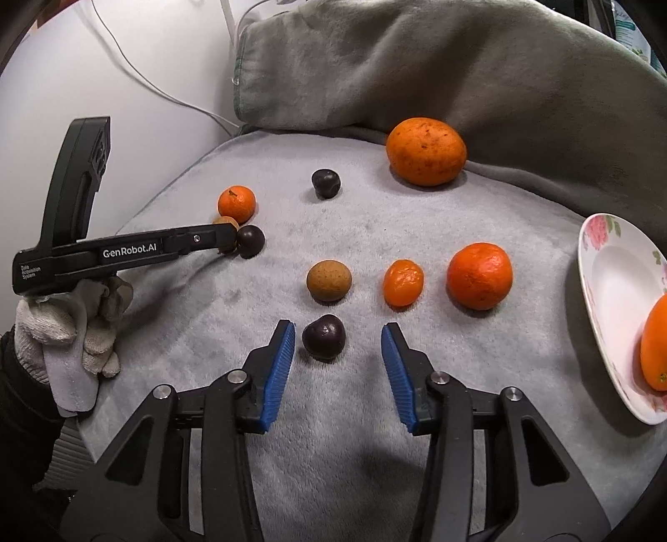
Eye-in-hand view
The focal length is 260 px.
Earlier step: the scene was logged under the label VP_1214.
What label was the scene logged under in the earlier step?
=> VP_1214
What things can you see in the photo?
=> Orange, brown and dark round fruits, a dish, grey fabric, a gloved hand, a handheld tool and gripper jaws
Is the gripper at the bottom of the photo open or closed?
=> Open
For the surface at (x=542, y=315) and the blanket located at (x=375, y=225), whose distance to the camera is larger?
=> The blanket located at (x=375, y=225) is the farther one.
Tell me how far into the scene the surface at (x=274, y=192) sits, measured from the camera. I need it in mm.
=> That's 247 millimeters.
Given 64 millimeters, is the dark plum located at (x=324, y=336) nearer the camera than that?
=> No.
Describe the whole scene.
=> Several round fruit-like items in orange, brown and very dark colours are spread over a soft grey fabric, with a gripper with blue pads reaching in from the bottom. On the left, a gloved hand is by a black tool marked GenRobot.AI, which reaches towards a few of the items. A white dish with a pink floral pattern on the right holds another orange item.
